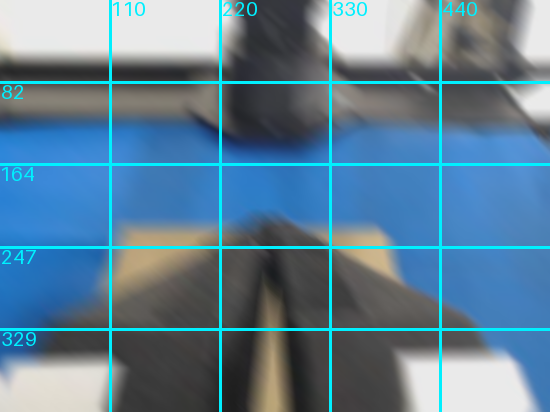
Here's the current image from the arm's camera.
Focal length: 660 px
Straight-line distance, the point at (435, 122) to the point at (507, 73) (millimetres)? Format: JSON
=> {"result_mm": 189}
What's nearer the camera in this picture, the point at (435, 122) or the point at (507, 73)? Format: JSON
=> {"result": "point at (435, 122)"}
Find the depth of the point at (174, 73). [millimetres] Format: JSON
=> {"result_mm": 836}
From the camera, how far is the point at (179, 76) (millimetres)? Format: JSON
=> {"result_mm": 835}
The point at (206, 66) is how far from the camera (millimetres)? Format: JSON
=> {"result_mm": 834}
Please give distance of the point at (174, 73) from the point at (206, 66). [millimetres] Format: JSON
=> {"result_mm": 42}
